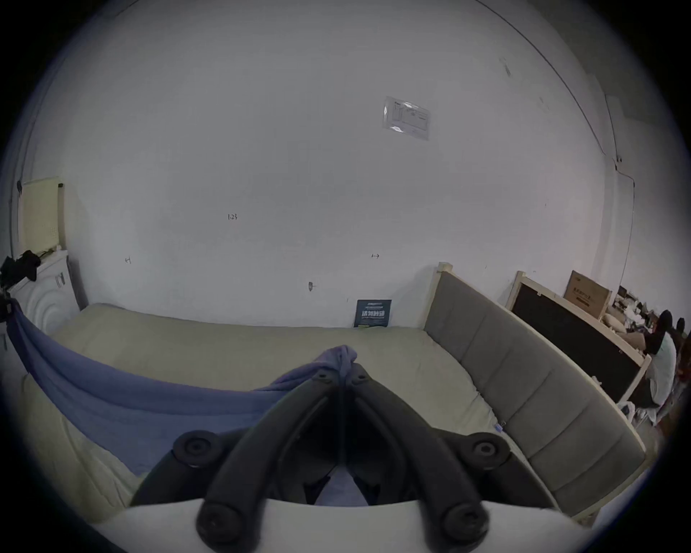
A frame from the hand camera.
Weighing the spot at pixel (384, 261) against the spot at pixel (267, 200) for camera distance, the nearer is the spot at pixel (267, 200).
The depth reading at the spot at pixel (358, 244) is 85.6cm.
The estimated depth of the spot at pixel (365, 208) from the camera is 80.5cm.
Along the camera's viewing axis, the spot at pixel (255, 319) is 87.7cm out.
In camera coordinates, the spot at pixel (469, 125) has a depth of 72.9cm.
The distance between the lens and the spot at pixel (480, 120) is 72.1cm.
